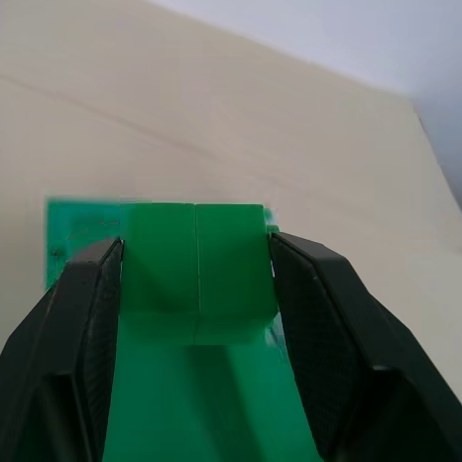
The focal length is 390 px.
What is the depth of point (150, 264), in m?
0.10
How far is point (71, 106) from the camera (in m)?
0.31
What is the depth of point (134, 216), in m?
0.10
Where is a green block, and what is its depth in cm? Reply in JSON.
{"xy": [237, 298], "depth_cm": 9.6}
